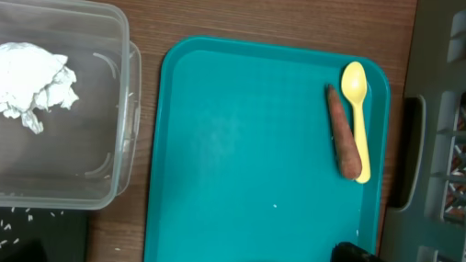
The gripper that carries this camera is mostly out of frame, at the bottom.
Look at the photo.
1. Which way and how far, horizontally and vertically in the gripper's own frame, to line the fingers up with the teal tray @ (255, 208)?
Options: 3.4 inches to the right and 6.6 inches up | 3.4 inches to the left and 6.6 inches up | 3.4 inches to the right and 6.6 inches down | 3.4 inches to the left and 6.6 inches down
3.4 inches to the right and 6.6 inches down
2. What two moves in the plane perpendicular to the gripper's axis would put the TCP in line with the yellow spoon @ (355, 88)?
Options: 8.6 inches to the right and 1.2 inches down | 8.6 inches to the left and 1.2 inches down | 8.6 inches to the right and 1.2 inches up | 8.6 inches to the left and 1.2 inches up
8.6 inches to the right and 1.2 inches down
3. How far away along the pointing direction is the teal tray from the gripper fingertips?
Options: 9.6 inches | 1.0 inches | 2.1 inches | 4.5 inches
9.6 inches
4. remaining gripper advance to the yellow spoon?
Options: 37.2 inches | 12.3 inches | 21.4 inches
12.3 inches
